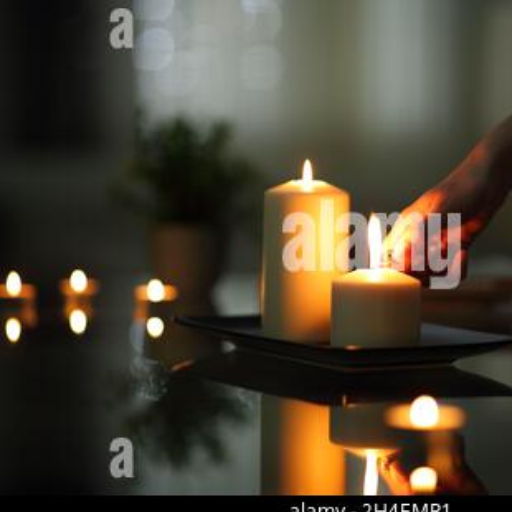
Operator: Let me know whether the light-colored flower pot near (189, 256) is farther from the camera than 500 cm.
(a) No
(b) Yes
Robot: (a) No
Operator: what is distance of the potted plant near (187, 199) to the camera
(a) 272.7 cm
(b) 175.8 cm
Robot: (a) 272.7 cm
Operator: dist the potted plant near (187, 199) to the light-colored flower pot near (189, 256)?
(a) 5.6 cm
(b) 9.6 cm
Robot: (b) 9.6 cm
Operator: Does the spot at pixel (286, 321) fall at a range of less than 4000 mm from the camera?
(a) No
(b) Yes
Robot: (b) Yes
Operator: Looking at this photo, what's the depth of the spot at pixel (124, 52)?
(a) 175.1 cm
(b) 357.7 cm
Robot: (b) 357.7 cm
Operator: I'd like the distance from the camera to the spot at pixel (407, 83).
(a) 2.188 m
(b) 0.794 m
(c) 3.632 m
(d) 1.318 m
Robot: (c) 3.632 m
